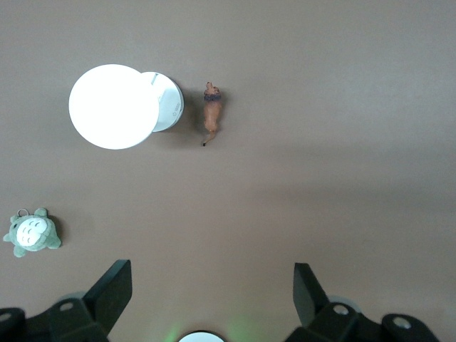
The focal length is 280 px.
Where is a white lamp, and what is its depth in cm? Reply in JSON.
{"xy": [119, 105], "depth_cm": 37.0}
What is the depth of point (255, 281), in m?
0.677
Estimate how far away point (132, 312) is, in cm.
69.3
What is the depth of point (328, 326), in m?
0.095
